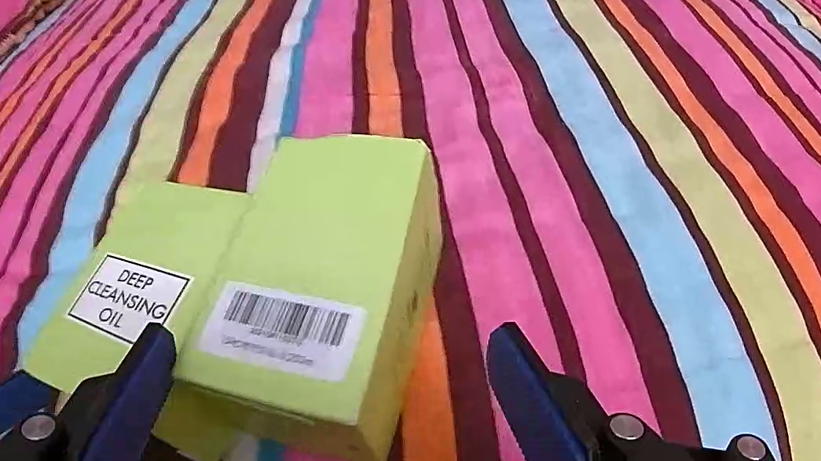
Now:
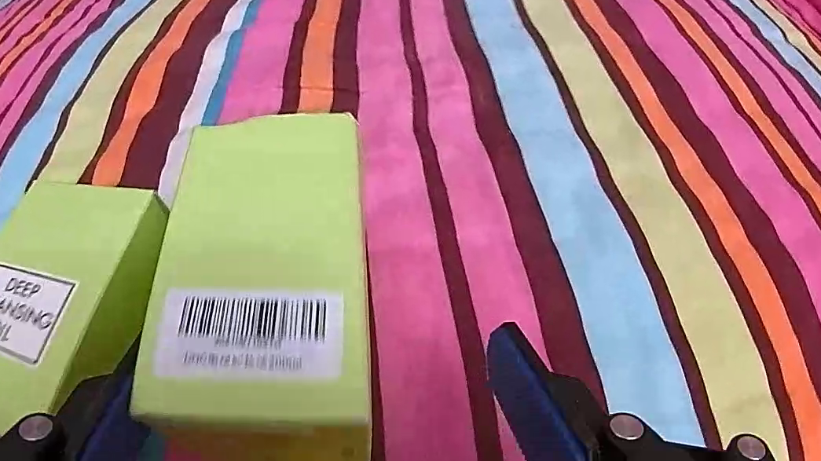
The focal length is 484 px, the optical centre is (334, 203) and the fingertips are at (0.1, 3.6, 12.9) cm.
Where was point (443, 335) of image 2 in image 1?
[530, 303]
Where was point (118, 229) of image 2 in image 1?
[210, 233]
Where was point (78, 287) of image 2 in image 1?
[193, 282]
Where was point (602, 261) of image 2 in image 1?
[657, 231]
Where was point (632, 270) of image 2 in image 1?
[682, 237]
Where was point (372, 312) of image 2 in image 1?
[465, 289]
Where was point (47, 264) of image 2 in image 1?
[157, 259]
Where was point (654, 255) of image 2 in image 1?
[699, 223]
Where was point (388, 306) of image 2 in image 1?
[479, 282]
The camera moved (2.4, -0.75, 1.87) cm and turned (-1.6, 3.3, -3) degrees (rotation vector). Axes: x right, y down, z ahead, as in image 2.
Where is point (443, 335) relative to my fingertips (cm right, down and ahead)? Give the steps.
Same point in image 1: (530, 303)
Lens distortion: too large to triangulate
Depth: about 14.4 cm
Right of the camera: about 3.4 cm
Down from the camera: about 4.1 cm
Offset = (right, down, depth) - fingertips = (3.4, 4.1, 14.4) - (0.1, 3.6, 12.9) = (3.3, 0.5, 1.5) cm
Would the fingertips close on that exact spot? maybe
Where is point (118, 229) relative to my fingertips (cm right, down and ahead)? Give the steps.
Same point in image 1: (210, 233)
Lens distortion: too large to triangulate
Depth: about 12.5 cm
Right of the camera: about -6.0 cm
Down from the camera: about 0.7 cm
Offset = (right, down, depth) - fingertips = (-6.0, 0.7, 12.5) - (0.1, 3.6, 12.9) = (-6.1, -2.9, -0.4) cm
Would the fingertips close on that exact spot? no
